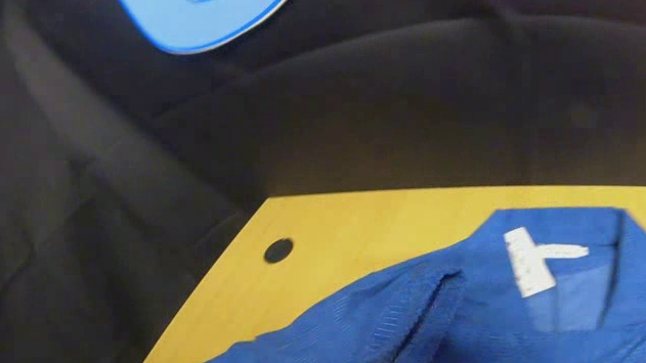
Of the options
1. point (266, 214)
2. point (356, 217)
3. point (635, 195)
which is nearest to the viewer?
point (635, 195)

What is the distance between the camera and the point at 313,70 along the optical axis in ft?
1.281

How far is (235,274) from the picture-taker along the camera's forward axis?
1.580 feet

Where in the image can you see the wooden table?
(358, 234)

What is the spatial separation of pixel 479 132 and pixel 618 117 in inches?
6.91

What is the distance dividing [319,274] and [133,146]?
1.711 feet

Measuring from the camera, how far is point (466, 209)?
39.6cm

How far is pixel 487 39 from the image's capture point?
0.894 ft

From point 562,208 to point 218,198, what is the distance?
651 millimetres

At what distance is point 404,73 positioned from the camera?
1.137ft

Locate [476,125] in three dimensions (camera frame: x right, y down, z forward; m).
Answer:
(0.177, -0.083, 0.354)

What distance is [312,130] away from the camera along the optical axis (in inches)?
18.52

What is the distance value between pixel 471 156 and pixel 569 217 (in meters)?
0.153

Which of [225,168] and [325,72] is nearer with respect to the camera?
[325,72]

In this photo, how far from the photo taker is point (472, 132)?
14.38 inches

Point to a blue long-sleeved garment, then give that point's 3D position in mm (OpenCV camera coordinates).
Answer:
[573, 346], at (196, 136, 169)

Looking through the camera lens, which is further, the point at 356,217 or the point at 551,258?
the point at 356,217

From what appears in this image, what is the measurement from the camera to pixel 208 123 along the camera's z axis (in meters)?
0.529

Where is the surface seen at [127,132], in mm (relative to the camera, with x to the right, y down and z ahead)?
(-420, -141, 613)
